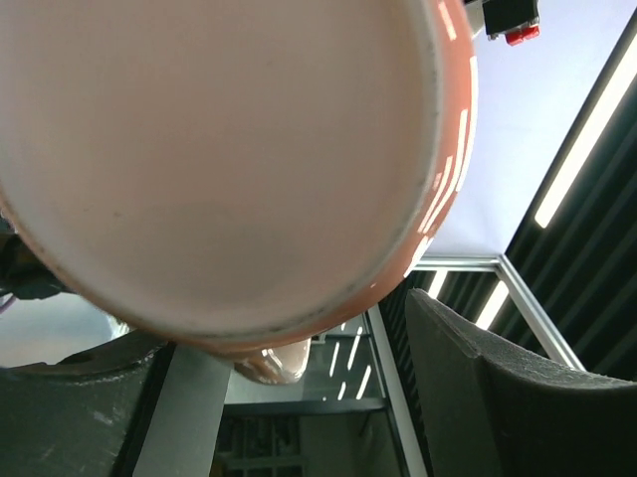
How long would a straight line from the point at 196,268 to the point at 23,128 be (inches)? 1.4 inches
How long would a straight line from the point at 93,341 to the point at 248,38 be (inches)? 35.7 inches
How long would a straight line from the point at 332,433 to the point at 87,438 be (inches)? 168.8 inches
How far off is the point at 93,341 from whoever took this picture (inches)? 31.3 inches
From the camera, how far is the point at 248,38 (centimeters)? 5.6 centimeters
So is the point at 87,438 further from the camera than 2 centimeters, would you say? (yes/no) yes
